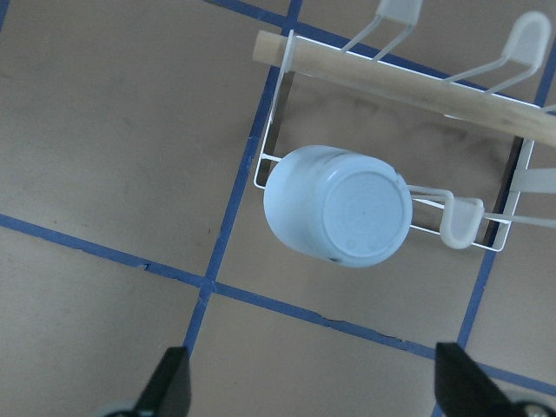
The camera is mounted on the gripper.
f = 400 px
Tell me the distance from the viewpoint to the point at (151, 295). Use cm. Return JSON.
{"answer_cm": 36}
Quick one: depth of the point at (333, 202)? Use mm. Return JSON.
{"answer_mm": 199}
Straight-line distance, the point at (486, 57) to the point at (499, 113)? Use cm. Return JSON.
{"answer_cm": 22}
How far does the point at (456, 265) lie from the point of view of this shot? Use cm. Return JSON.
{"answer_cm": 37}
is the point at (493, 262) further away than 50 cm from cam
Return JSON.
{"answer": false}
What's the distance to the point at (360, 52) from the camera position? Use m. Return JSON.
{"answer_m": 0.36}
